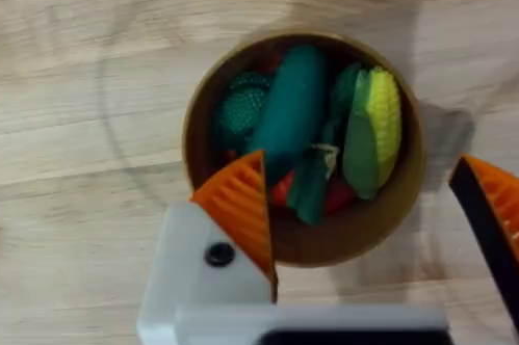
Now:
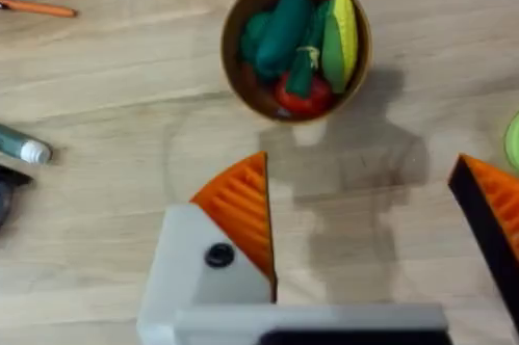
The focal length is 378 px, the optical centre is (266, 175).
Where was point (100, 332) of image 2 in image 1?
out of view
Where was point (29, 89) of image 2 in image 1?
out of view
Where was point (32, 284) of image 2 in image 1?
out of view
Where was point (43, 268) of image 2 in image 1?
out of view
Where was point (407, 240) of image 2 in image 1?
out of view
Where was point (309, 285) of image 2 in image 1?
out of view
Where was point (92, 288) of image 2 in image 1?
out of view
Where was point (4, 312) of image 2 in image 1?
out of view
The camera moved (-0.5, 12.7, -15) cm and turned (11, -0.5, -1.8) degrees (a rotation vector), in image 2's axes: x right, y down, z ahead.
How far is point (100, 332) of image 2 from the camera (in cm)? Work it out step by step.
Same point in image 1: out of view, so can't triangulate
Estimated depth ≈ 47.4 cm
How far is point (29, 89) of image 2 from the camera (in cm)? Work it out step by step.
Same point in image 1: out of view, so can't triangulate
Estimated depth ≈ 50.6 cm
